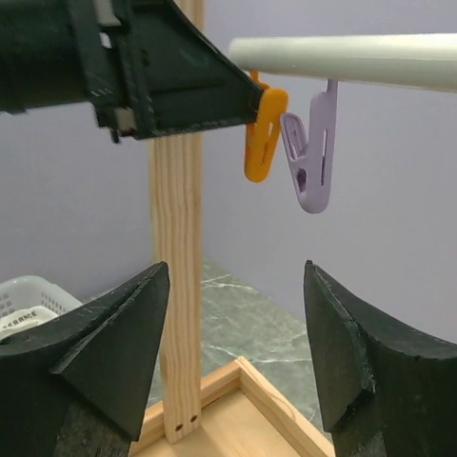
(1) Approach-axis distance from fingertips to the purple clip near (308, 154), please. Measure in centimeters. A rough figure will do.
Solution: 7 cm along the approach axis.
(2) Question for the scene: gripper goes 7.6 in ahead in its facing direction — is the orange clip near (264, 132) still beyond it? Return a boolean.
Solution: false
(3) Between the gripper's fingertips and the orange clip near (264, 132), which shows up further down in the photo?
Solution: In the photo, the gripper's fingertips appear further down.
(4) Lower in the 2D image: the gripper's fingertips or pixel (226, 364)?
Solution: Pixel (226, 364) is lower in the 2D image.
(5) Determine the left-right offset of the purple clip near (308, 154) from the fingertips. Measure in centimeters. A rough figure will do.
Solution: 4 cm to the right, approximately.
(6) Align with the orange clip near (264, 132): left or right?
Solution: The answer is right.
